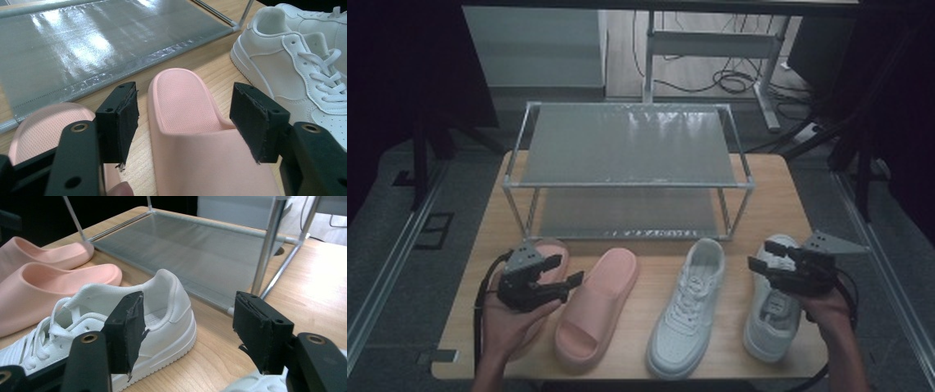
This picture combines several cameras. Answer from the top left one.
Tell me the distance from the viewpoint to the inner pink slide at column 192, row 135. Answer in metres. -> Estimated at 0.15 metres.
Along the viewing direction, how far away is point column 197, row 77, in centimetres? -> About 26 centimetres.
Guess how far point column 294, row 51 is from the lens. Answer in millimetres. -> 223 millimetres.
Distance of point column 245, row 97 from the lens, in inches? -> That's 4 inches.
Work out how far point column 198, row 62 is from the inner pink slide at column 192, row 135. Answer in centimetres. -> roughly 21 centimetres
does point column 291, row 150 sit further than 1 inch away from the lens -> Yes
